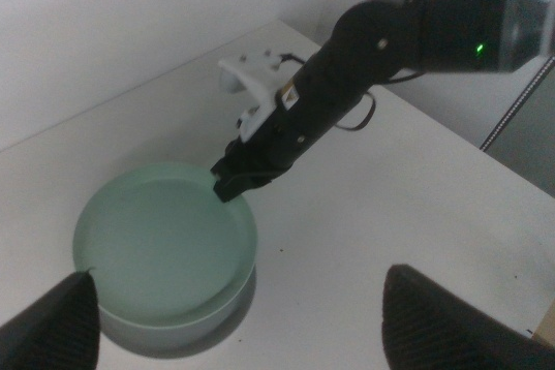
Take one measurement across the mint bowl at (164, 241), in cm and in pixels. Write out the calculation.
True size ≈ 20.0 cm
Edge pixels: (133, 170), (205, 336)
Size in pixels = √((205 − 133)² + (336 − 170)²) = 181 px
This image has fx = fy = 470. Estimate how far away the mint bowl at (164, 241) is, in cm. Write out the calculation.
Distance = focal length × true size / size in pixels = 470 × 20.0 / 181 = 51.9 cm
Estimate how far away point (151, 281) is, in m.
0.47
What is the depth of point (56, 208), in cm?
58.2
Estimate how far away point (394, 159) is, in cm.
68.1
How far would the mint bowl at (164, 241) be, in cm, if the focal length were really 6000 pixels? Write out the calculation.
Distance = focal length × true size / size in pixels = 6000 × 20.0 / 181 = 663.0 cm
